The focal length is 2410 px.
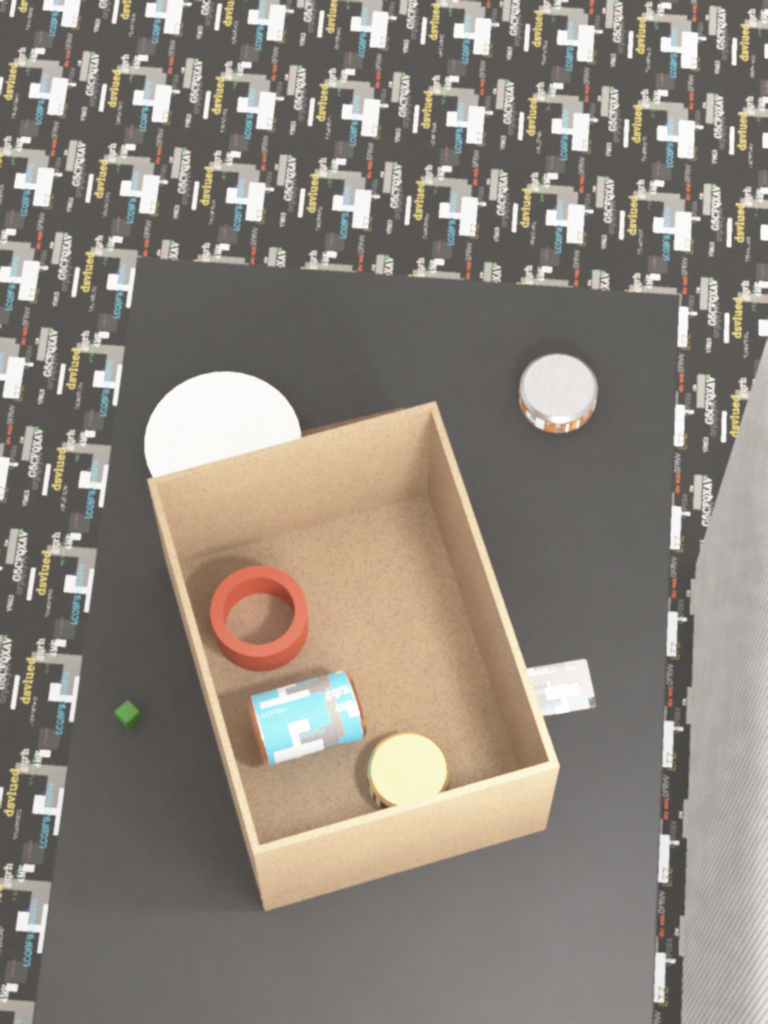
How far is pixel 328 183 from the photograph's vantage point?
3744 millimetres

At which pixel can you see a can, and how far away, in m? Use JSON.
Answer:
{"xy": [558, 392], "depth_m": 2.645}

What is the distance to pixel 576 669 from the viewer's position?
2.555 m

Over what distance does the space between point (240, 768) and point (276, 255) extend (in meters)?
1.355

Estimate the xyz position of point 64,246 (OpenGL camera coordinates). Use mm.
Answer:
(-490, 407, -3701)

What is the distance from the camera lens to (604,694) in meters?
2.545

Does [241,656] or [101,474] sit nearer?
[241,656]

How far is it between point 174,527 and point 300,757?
273 mm

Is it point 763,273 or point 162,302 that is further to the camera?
point 763,273

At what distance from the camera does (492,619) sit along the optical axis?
2404mm

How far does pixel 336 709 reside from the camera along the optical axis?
8.071ft

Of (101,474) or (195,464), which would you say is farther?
(101,474)

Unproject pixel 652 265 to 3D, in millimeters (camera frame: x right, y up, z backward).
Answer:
(410, 377, -3686)

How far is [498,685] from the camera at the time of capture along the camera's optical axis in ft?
8.165

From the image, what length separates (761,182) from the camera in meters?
3.743

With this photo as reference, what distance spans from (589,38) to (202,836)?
5.965 feet

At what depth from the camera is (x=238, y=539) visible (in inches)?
101.96

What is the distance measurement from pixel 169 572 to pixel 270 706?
0.211 metres
